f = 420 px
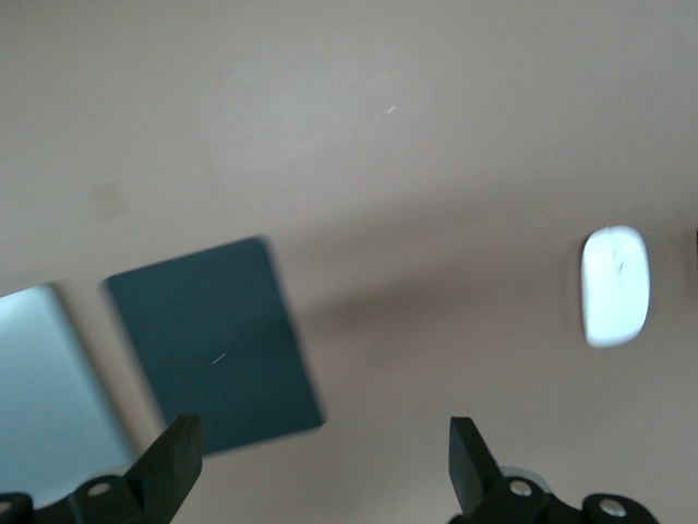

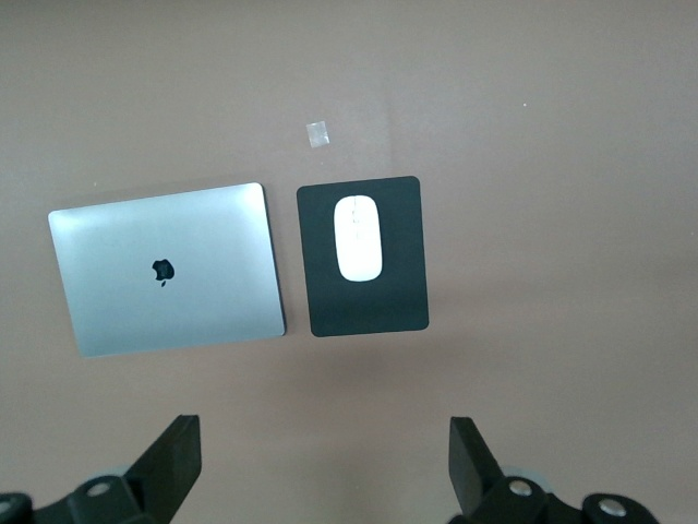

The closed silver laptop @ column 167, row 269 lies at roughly 57.6 cm from the camera.
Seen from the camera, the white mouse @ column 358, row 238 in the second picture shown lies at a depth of 56.6 cm.
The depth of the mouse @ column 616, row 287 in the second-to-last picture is 40.3 cm.
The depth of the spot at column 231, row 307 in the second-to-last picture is 40.3 cm.
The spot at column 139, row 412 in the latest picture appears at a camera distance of 62.4 cm.
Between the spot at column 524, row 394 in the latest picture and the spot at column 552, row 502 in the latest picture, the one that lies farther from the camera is the spot at column 524, row 394 in the latest picture.
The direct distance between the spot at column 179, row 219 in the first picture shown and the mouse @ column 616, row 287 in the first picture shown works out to 41.7 cm.
